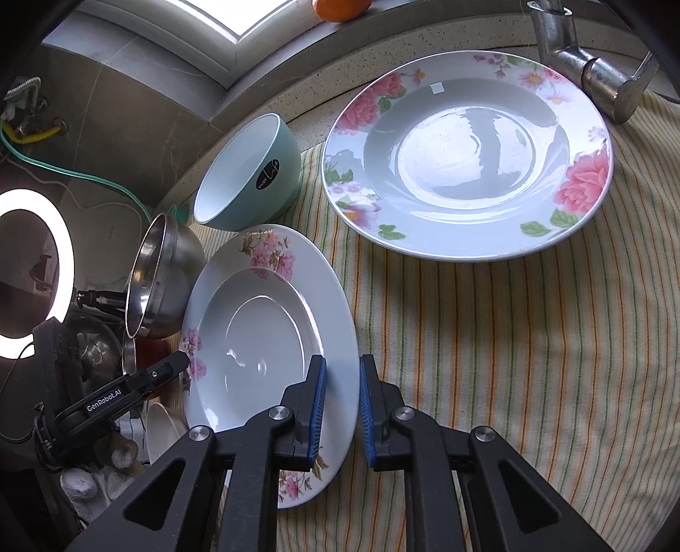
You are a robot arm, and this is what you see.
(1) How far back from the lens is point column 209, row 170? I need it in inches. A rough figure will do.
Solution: about 8 in
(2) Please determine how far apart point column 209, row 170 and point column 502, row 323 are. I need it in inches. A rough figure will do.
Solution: about 11 in
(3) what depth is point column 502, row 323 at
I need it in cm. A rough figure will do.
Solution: about 11 cm
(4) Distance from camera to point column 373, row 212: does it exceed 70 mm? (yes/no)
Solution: yes
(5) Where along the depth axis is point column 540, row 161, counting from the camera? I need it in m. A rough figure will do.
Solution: about 0.10 m
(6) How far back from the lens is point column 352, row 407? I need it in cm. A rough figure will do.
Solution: about 11 cm
